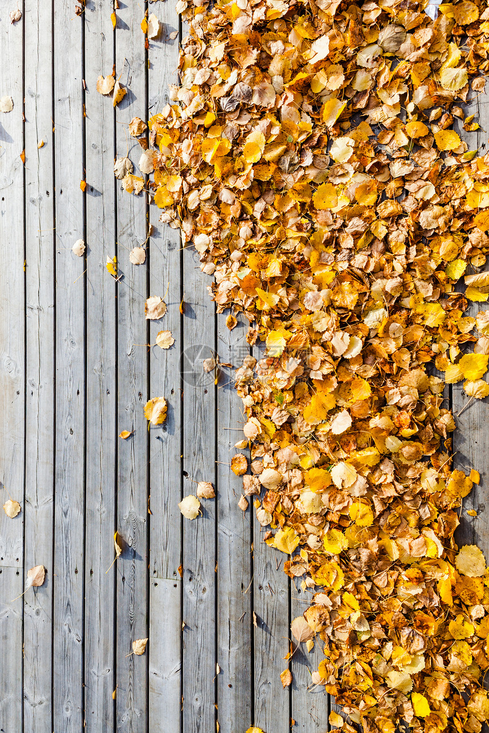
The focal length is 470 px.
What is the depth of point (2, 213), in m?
1.567
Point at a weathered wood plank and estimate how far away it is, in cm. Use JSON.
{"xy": [174, 423], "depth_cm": 140.7}
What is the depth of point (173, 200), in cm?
140.1
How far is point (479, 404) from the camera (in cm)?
126.4
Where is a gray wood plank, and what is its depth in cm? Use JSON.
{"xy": [131, 393], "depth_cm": 144.6}
